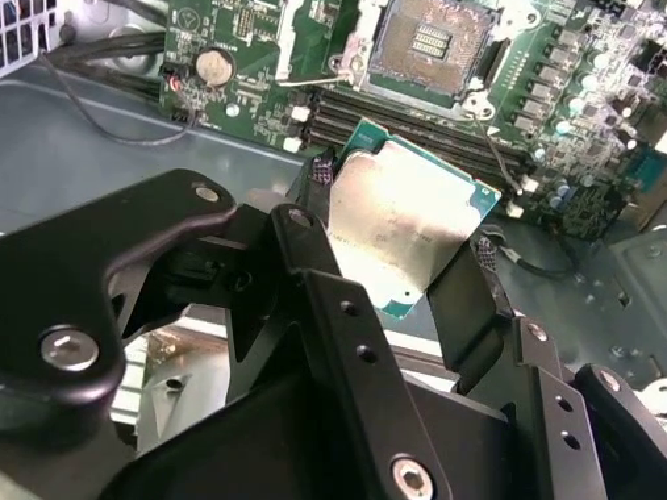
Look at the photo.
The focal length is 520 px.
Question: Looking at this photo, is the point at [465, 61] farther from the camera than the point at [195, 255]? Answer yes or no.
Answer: Yes

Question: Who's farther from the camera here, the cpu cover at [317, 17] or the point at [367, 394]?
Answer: Of the cpu cover at [317, 17] and the point at [367, 394], the more remote from the camera is the cpu cover at [317, 17].

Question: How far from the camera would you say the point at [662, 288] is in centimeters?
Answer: The point at [662, 288] appears at a camera distance of 26.3 cm.

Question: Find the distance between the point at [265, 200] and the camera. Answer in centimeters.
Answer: The camera sees the point at [265, 200] at a depth of 13.1 cm.

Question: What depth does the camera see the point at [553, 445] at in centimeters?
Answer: The point at [553, 445] appears at a camera distance of 8.2 cm.

